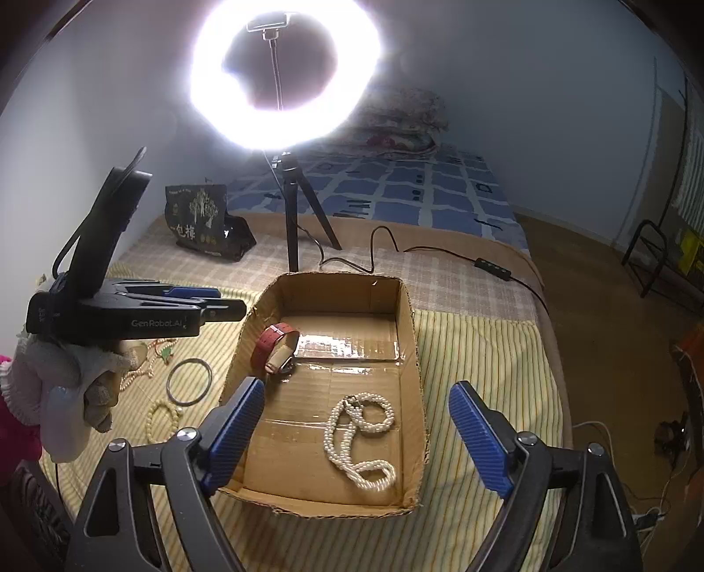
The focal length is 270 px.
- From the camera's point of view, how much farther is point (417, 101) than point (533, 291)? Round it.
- 0.38 metres
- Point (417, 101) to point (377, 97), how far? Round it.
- 0.15 metres
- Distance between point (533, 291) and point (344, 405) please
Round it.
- 0.38 metres
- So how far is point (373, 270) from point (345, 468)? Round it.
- 0.31 metres
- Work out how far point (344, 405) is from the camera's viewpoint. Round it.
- 0.27 metres
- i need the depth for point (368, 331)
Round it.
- 0.35 metres
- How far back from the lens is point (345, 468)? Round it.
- 0.21 metres
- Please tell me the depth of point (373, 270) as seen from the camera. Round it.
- 0.45 metres
